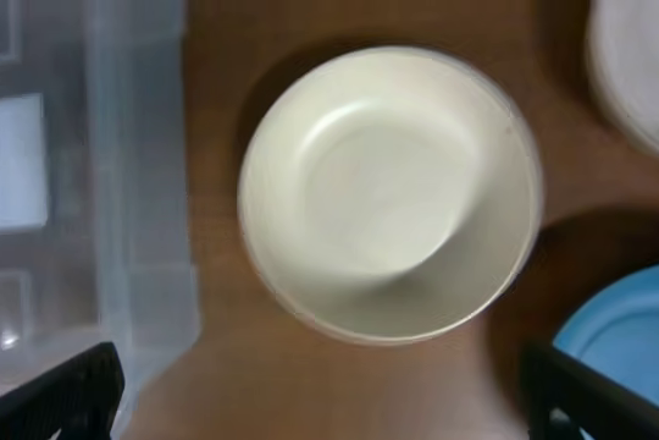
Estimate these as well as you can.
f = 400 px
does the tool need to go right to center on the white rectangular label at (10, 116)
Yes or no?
no
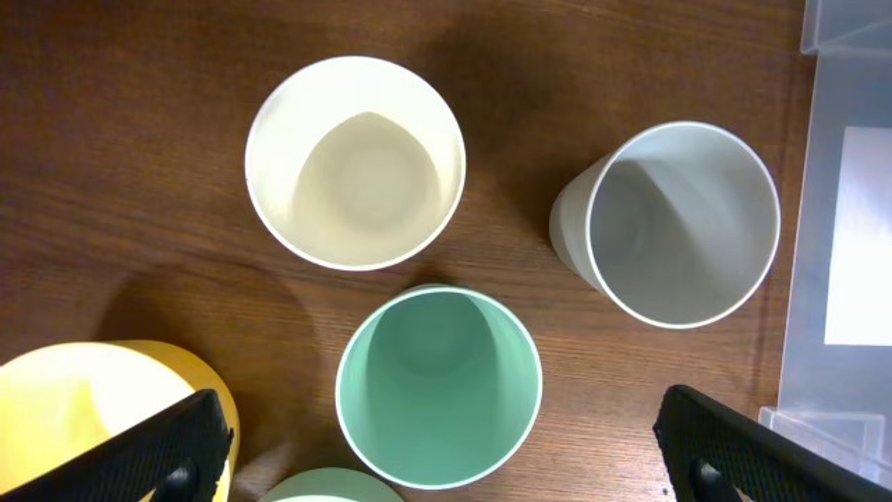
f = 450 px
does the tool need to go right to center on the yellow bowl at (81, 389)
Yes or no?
no
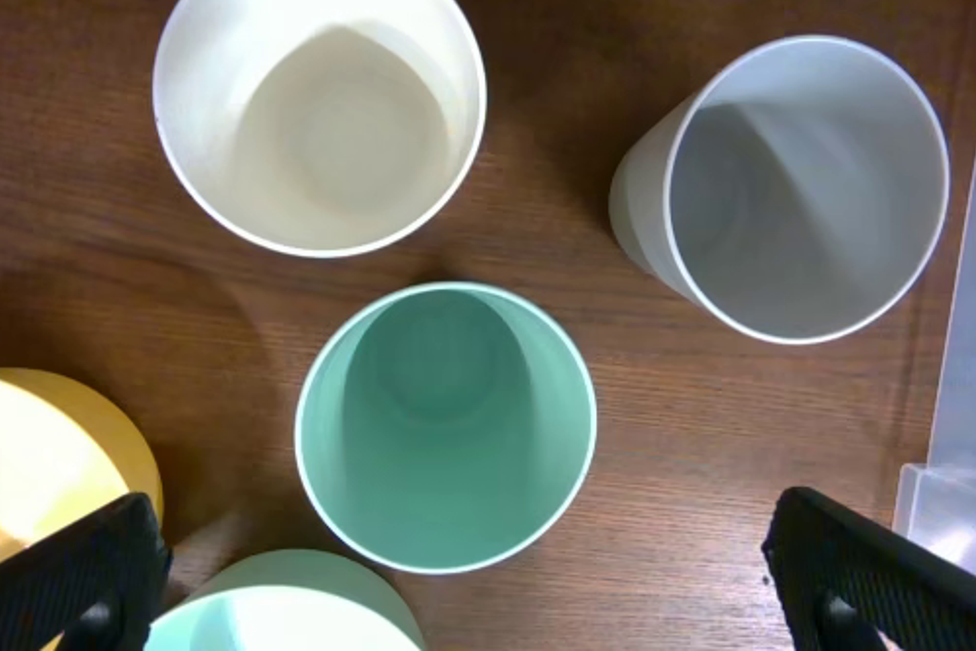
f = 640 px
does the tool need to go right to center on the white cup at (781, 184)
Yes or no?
yes
